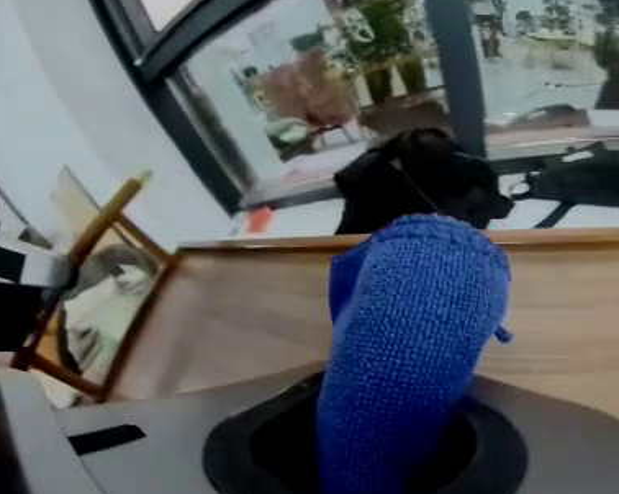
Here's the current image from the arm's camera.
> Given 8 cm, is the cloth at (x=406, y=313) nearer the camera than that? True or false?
true
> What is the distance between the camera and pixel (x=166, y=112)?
78.0 cm
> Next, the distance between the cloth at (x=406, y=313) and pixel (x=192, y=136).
103.3 cm
